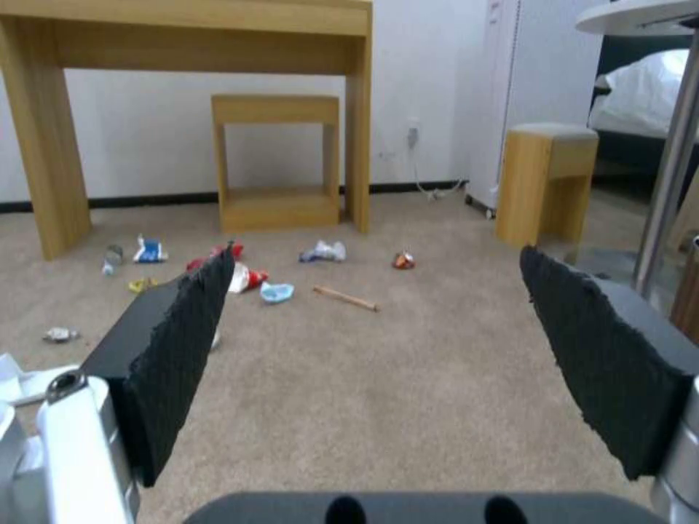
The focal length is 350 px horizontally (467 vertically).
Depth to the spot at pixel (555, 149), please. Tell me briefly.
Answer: 1.5 m from the camera.
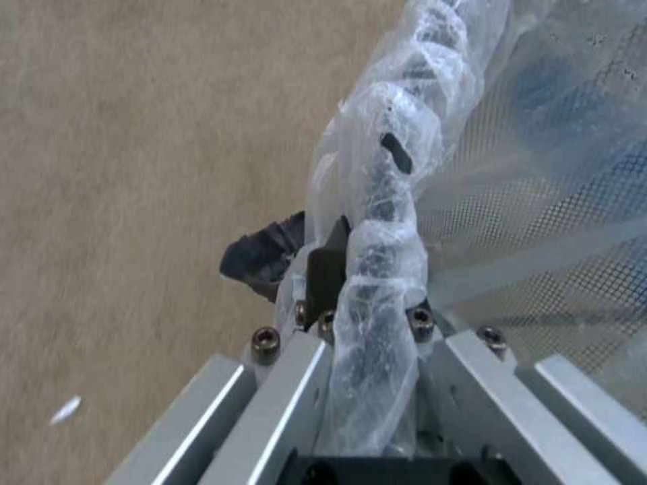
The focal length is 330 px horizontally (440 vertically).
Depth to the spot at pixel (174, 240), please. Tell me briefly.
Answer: 0.4 m from the camera.
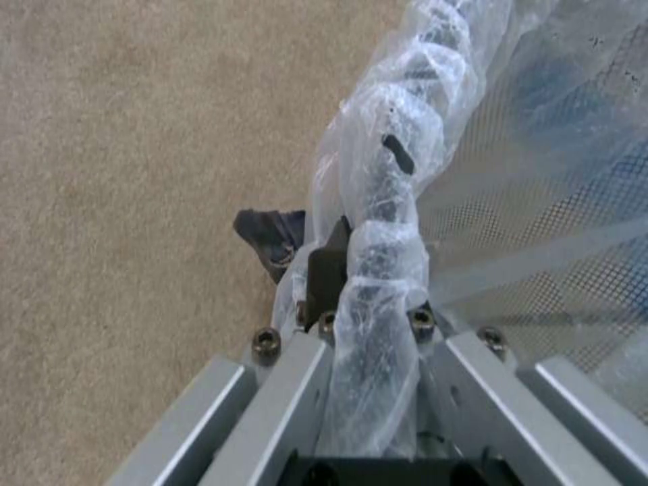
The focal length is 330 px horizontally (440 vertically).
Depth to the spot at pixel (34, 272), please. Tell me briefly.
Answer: 0.3 m from the camera.
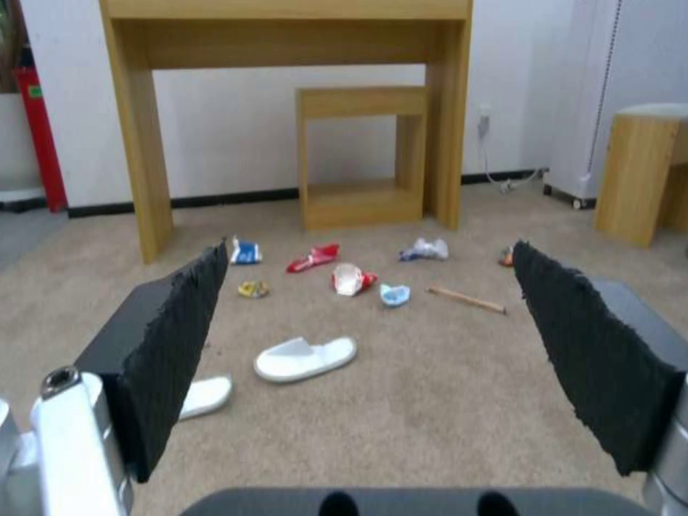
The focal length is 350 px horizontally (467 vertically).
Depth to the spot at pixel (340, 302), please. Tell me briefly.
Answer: 1.1 m from the camera.
